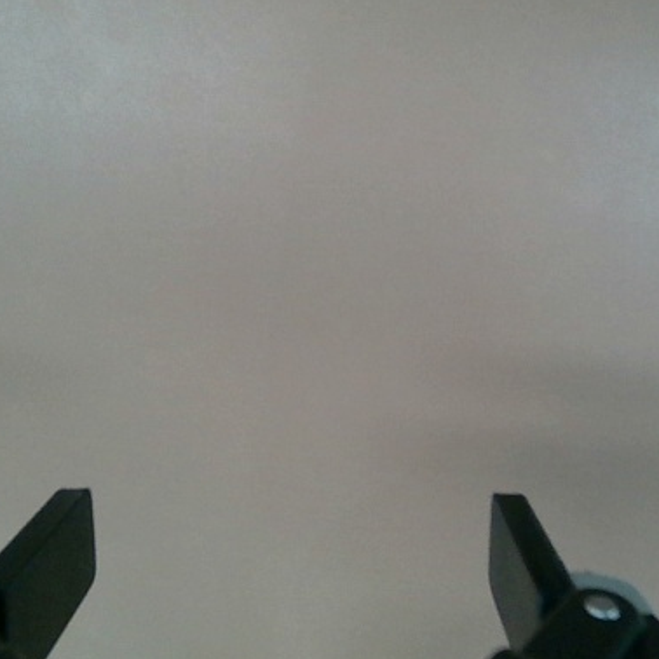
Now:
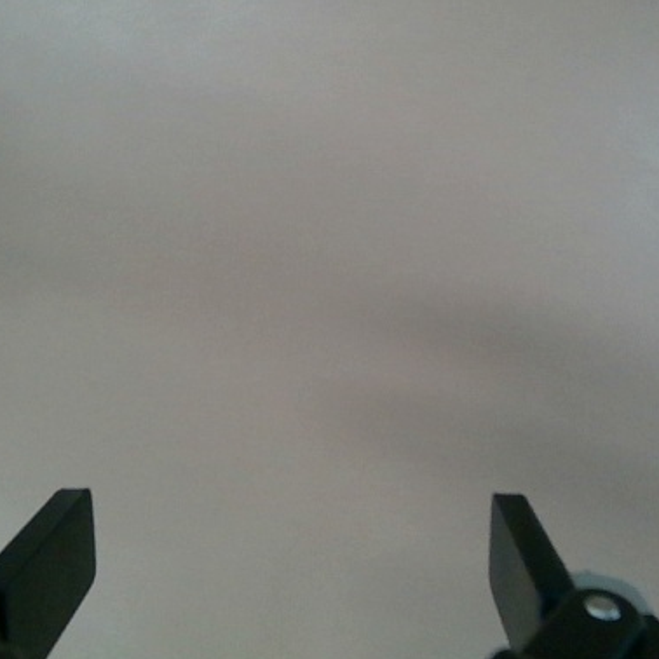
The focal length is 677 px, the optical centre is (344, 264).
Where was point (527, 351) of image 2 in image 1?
[419, 315]
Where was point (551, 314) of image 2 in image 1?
[434, 279]
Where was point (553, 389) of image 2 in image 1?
[450, 346]
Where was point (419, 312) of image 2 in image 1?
[317, 296]
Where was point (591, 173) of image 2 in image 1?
[443, 150]
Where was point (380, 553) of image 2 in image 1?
[325, 523]
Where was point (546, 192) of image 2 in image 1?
[407, 173]
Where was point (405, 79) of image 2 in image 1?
[268, 97]
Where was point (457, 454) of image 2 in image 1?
[376, 419]
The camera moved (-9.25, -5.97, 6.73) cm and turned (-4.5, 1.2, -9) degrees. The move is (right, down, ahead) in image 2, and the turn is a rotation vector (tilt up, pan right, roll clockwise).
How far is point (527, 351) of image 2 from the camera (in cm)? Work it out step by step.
Match in image 1: (419, 315)
Lens distortion: small
With the camera's turn undone = (419, 315) rotated by (4.5, -1.2, 9) degrees = (400, 272)
Shift in x = 400 - 527 = -127 px
Pixels from centre = 400 - 344 = 56 px
Depth = (focal length * move right - pixels from centre * move ahead) / shift = (677 * (-9.25) - 56 * 6.73) / (-127) = (-6262.25 - 376.88) / (-127) = -6639.13 / (-127) = 52.3 cm
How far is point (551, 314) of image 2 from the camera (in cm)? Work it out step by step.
Match in image 1: (434, 279)
Lens distortion: small
With the camera's turn undone = (434, 279) rotated by (4.5, -1.2, 9) degrees = (420, 239)
Shift in x = 420 - 551 = -131 px
Pixels from centre = 420 - 344 = 76 px
Depth = (focal length * move right - pixels from centre * move ahead) / shift = (677 * (-9.25) - 76 * 6.73) / (-131) = (-6262.25 - 511.48) / (-131) = -6773.73 / (-131) = 51.7 cm
